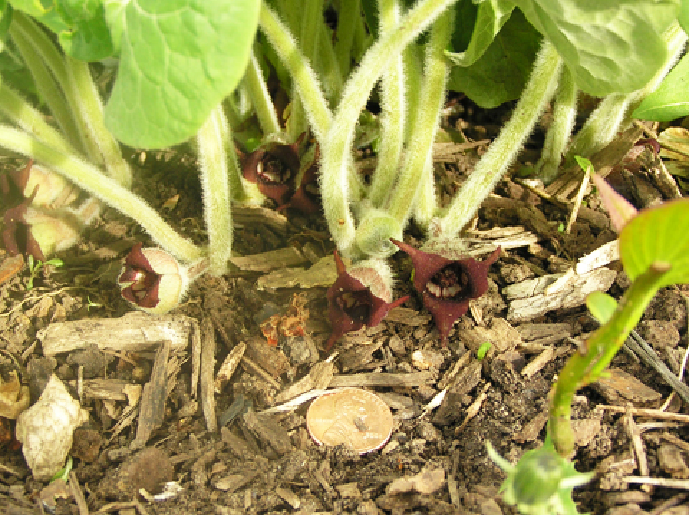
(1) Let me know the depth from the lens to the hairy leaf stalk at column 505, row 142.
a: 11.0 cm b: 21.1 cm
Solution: b: 21.1 cm
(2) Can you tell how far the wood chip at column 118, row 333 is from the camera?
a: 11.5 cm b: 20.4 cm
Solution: b: 20.4 cm
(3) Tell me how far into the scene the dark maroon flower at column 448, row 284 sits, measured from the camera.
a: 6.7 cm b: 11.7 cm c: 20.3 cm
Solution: c: 20.3 cm
